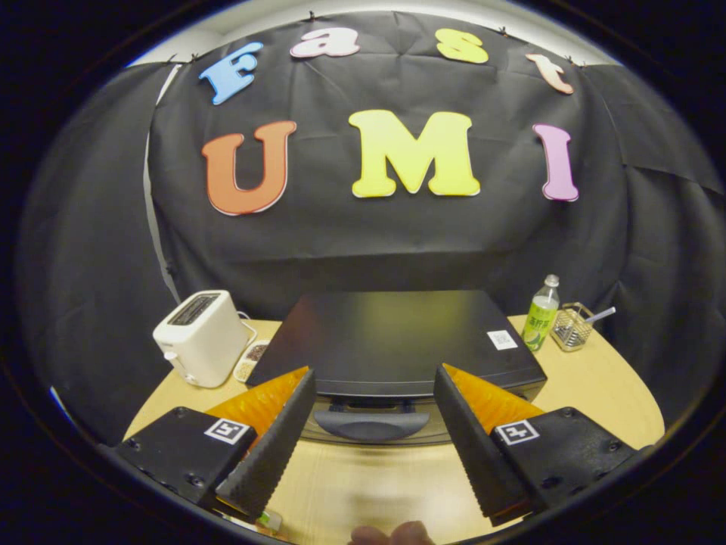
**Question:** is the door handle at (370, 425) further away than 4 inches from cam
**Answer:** yep

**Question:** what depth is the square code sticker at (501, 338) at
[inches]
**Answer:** 9.6 inches

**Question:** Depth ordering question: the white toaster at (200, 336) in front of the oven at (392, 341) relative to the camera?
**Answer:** nope

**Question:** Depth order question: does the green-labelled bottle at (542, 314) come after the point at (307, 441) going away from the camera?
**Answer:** yep

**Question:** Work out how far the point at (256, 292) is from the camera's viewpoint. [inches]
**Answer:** 27.0 inches

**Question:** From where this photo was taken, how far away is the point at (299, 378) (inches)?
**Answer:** 5.1 inches

